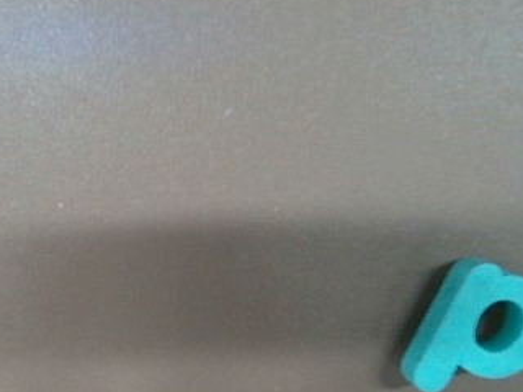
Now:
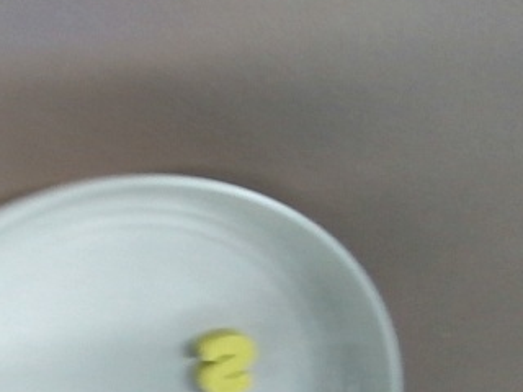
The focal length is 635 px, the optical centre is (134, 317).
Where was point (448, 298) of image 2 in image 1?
out of view
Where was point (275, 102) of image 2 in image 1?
out of view
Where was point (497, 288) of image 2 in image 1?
out of view
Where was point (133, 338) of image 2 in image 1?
out of view
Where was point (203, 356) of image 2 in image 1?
out of view
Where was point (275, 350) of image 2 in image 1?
out of view
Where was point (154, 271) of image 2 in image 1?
out of view
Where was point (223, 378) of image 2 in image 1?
out of view
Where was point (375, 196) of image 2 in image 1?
out of view
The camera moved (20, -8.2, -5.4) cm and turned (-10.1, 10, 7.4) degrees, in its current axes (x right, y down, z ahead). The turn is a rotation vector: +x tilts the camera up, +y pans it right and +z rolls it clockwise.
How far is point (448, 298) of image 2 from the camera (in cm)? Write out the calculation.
Match in image 1: out of view, so can't triangulate
Depth ≈ 25.1 cm
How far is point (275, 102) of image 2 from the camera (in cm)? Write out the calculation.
Match in image 1: out of view, so can't triangulate
Depth ≈ 20.7 cm
